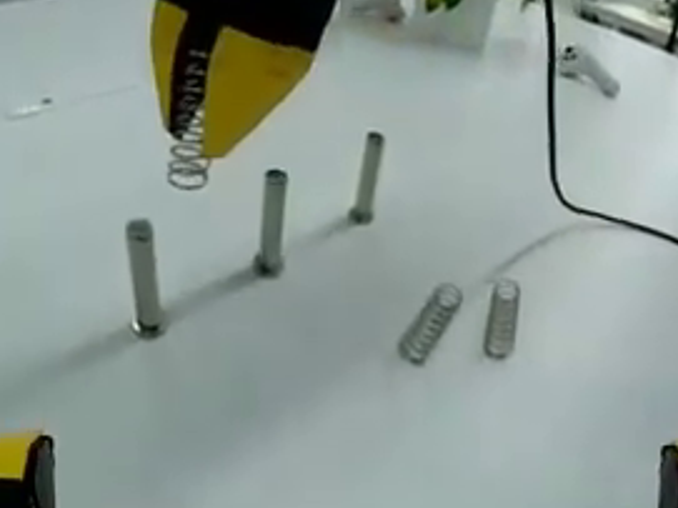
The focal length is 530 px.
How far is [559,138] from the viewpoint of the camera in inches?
21.22

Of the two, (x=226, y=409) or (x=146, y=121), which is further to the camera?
(x=146, y=121)

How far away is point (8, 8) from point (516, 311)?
0.984 metres

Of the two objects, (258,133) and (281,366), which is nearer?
(281,366)

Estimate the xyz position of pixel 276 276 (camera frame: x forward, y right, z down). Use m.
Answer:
(0.287, -0.034, 0.012)

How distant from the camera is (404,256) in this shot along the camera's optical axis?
320 mm

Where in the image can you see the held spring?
(186, 153)

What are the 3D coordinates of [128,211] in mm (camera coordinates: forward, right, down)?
(317, -134, -25)

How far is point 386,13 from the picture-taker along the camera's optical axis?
925 mm

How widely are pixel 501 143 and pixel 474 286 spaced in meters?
0.245

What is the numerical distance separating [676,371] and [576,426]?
0.299 feet

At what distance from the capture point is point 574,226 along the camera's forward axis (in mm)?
381

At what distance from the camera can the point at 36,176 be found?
0.331m

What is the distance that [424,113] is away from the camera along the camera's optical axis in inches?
20.92

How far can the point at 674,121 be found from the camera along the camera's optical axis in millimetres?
711

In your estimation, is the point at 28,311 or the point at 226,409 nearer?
the point at 226,409

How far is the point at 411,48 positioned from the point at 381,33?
0.321 feet

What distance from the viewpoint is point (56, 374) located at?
20.8cm
